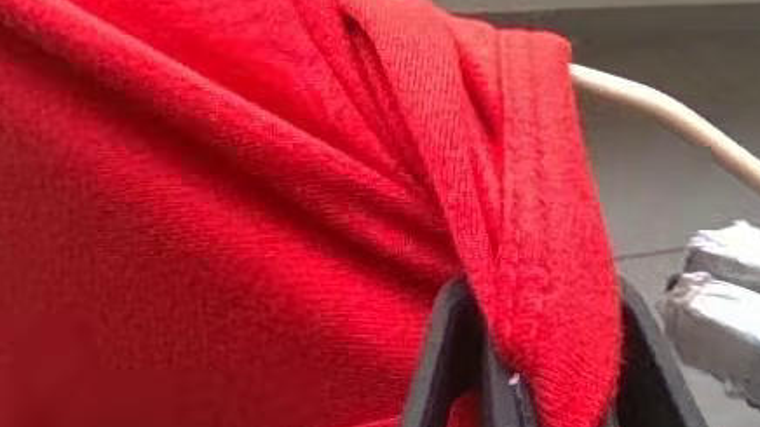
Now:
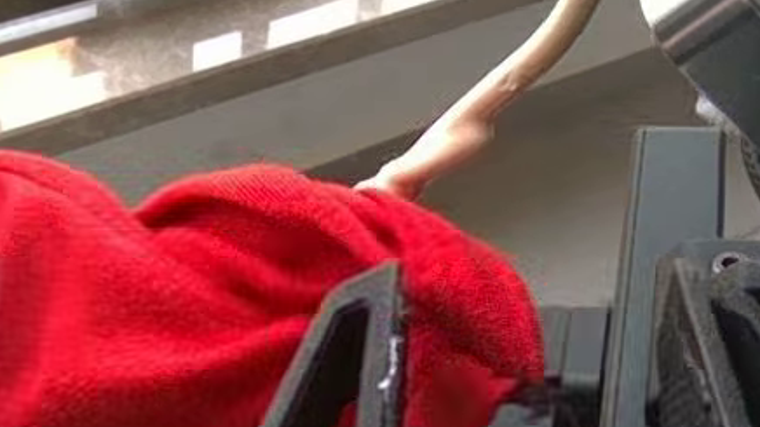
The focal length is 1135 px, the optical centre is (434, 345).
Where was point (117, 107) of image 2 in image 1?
out of view
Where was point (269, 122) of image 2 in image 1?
out of view
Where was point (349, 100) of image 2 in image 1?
out of view
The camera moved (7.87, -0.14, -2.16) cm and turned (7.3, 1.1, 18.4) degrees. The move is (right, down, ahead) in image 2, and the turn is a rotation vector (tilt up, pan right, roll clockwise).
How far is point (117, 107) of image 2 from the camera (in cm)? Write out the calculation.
Same point in image 1: out of view, so can't triangulate
Depth by eye ≈ 91.0 cm
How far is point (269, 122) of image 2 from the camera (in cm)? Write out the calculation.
Same point in image 1: out of view, so can't triangulate
Depth by eye ≈ 105.9 cm
